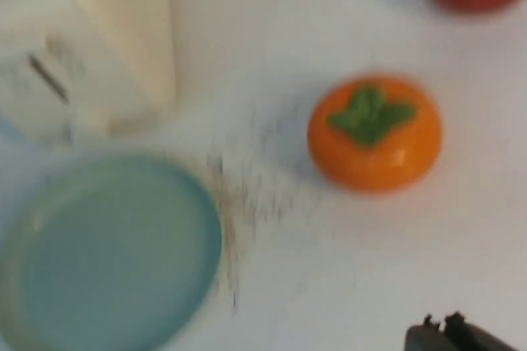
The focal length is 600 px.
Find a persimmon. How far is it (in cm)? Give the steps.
Position in the image: (374, 124)
Endpoints: (310, 150), (440, 117)
Apparent size = √((440 − 310)² + (150 − 117)²) = 134 px
True size ≈ 8.4 cm
Distance = focal length × true size ÷ apparent size = 600 × 8.4 ÷ 134 = 37.6 cm
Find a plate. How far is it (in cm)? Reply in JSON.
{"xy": [106, 265], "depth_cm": 44.9}
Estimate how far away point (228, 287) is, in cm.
43.6
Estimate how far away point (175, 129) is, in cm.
53.7
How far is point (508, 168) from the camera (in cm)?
40.7
